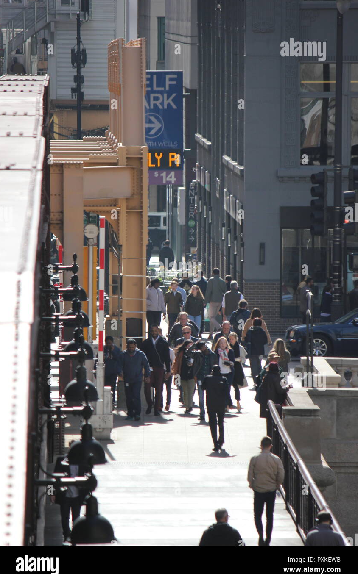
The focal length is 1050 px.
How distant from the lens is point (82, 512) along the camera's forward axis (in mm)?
12828

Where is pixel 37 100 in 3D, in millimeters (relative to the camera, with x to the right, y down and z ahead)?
(-1691, -2230, 12559)

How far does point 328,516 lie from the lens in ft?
32.0

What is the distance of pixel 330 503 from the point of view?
54.1 feet

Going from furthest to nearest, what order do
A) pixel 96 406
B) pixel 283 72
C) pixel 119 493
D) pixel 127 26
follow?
pixel 127 26
pixel 283 72
pixel 96 406
pixel 119 493

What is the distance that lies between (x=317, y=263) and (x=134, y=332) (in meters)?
9.51

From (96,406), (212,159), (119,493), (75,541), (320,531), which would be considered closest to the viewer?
(75,541)

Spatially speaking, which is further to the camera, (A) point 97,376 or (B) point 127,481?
(A) point 97,376

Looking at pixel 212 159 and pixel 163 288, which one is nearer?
pixel 163 288

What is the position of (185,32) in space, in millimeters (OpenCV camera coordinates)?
(303, -12580, 51877)

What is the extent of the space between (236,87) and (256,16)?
443 cm

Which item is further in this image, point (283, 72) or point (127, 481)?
point (283, 72)

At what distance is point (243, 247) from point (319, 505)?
64.1ft

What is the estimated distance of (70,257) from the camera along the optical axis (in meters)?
18.9

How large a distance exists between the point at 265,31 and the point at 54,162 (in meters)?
12.4

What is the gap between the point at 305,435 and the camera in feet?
48.4

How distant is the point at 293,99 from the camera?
29.3 meters

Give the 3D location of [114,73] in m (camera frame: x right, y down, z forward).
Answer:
(-1.41, -4.69, 23.01)

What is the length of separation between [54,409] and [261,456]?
4616mm

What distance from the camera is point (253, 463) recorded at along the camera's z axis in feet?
38.1

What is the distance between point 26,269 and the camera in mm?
4535

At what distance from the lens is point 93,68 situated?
59091 millimetres

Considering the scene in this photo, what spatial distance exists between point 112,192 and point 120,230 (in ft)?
3.17
